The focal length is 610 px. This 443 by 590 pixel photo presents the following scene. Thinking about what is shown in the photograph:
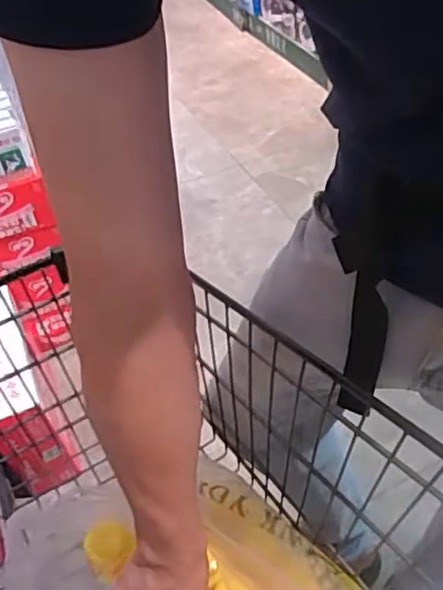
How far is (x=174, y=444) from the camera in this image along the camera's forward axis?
0.428 metres

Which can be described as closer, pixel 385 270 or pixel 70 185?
pixel 70 185

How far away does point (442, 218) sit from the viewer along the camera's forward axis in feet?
1.263

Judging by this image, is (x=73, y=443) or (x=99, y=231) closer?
(x=99, y=231)

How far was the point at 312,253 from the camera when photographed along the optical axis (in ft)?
1.837

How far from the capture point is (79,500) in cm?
72.4

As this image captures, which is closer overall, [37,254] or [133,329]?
[133,329]

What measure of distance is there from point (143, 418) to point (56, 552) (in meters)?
0.388

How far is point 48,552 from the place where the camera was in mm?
698

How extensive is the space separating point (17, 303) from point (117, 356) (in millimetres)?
1113

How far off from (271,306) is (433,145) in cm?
27.6

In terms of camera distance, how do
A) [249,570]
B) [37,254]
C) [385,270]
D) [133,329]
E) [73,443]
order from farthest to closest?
[37,254] → [73,443] → [249,570] → [385,270] → [133,329]

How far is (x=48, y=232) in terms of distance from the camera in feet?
4.501

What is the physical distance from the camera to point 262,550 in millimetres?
556

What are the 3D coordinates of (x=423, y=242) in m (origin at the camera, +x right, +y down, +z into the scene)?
(0.137, -0.036, 0.403)

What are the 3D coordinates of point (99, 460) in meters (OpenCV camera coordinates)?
(-0.148, 0.203, 0.767)

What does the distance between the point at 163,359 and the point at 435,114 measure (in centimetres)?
21.5

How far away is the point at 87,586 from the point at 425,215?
20.39 inches

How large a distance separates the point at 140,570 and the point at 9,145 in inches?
36.75

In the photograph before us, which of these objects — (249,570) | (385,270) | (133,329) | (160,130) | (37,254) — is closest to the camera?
(160,130)

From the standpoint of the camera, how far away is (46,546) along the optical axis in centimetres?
70.4

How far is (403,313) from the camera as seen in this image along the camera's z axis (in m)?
0.458

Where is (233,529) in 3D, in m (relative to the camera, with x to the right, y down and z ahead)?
(0.013, 0.218, 0.570)
